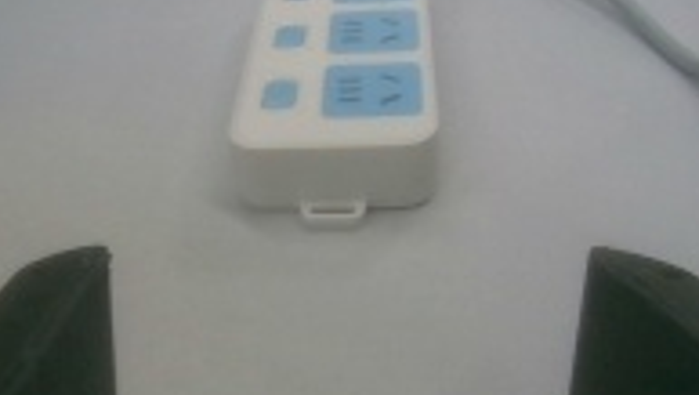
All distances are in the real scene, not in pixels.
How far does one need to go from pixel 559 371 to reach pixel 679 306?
145 mm

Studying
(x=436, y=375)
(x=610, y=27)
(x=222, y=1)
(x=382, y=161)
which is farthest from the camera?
(x=222, y=1)

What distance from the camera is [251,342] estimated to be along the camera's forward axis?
0.774ft

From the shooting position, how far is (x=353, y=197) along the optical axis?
0.900ft

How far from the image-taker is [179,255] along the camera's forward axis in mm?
266

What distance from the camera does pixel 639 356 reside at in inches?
3.52

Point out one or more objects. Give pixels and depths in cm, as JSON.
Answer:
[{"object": "power strip", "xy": [335, 67], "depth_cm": 29.7}]

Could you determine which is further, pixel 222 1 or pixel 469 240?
pixel 222 1

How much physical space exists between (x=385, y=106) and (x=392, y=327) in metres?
0.080

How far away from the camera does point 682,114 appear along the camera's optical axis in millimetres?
317

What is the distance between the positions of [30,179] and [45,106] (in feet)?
0.173

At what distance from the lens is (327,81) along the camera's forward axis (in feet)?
0.952

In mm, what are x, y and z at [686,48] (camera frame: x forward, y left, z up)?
(339, -136, 60)

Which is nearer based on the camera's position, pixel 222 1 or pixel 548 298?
pixel 548 298

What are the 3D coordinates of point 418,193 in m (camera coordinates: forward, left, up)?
(0.275, -0.023, 0.001)

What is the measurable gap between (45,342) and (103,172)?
24.2 centimetres

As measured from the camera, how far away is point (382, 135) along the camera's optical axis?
264mm

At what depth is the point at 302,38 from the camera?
316 millimetres
